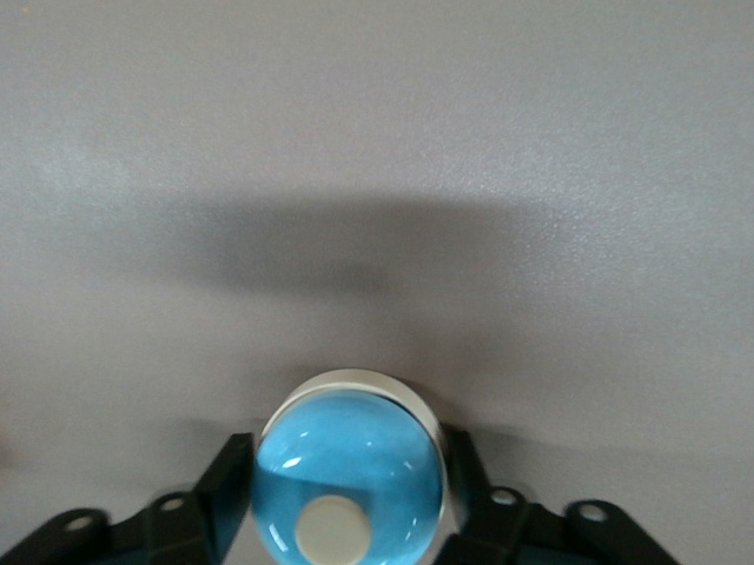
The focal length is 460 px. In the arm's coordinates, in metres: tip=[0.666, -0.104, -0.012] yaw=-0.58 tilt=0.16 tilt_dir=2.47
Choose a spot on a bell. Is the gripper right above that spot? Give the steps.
Bell: pixel (355, 436)
Going straight down, the gripper lands at: (349, 450)
Error right in the image ≈ 0.010 m
Error up in the image ≈ 0.022 m
Image right, in the arm's axes = (cos(yaw), sin(yaw)) = (cos(-0.58), sin(-0.58)) = (0.836, -0.548)
Image up, in the arm's axes = (-sin(yaw), cos(yaw)) = (0.548, 0.836)
Move = error right × image right + error up × image up = 0.010 × (0.836, -0.548) + 0.022 × (0.548, 0.836) = (0.020, 0.013) m
Goal = tip + move = (0.666, -0.104) + (0.020, 0.013) = (0.686, -0.091) m
Length of the move = √(0.020² + 0.013²) = 0.024 m
Lined up (within 0.02 m)? 0.024 ≥ 0.02, so no
